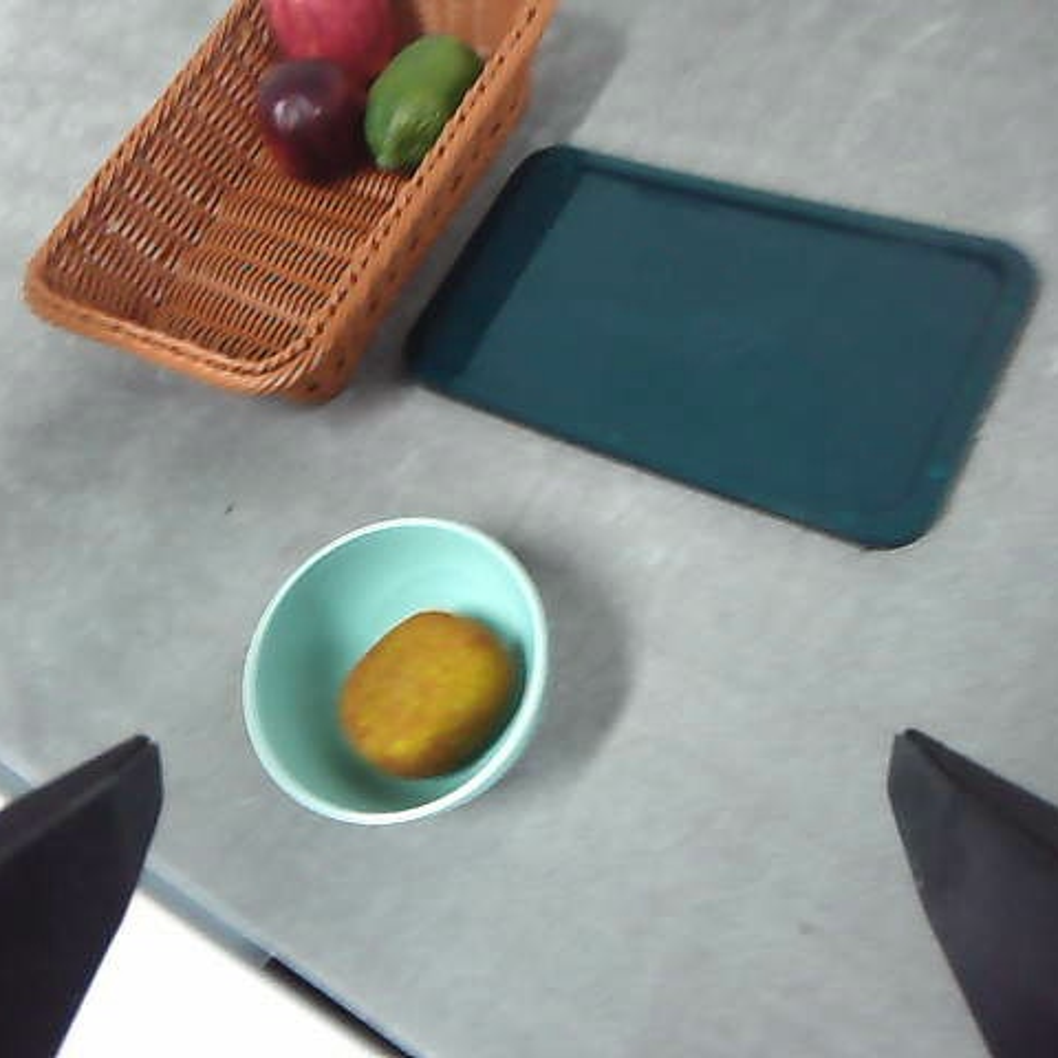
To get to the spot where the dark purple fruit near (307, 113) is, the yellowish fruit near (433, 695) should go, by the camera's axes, 78 mm to the left, 279 mm up and 140 mm forward.
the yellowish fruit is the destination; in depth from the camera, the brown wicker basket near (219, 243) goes closer
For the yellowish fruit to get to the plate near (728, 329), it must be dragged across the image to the right.
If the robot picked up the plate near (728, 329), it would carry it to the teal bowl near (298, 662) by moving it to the left in the frame.
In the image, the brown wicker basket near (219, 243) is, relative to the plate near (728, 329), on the left.
